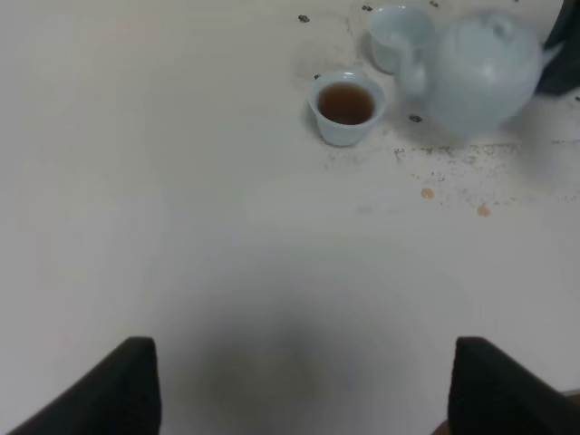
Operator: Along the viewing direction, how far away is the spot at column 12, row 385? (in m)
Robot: 0.315 meters
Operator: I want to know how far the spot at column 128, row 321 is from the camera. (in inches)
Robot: 13.4 inches
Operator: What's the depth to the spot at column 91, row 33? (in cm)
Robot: 48.2 centimeters
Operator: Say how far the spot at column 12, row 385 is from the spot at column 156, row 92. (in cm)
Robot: 24.3 centimeters
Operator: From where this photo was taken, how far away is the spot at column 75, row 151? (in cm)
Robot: 41.0 centimeters
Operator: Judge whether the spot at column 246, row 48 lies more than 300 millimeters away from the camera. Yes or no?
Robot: yes
